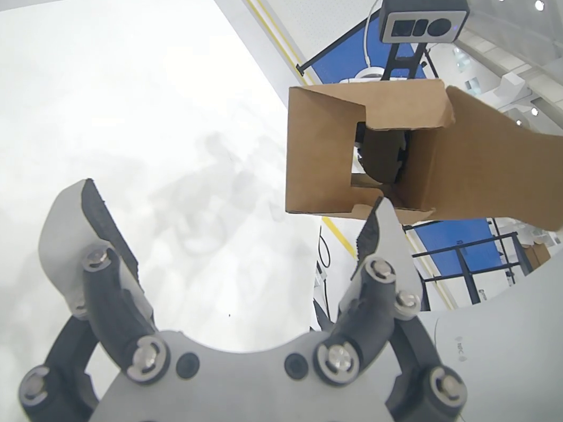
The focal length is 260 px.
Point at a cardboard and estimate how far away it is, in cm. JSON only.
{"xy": [471, 164], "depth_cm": 11.4}
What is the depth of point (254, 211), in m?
0.437
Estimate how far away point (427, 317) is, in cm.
47.1
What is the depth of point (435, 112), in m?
0.118
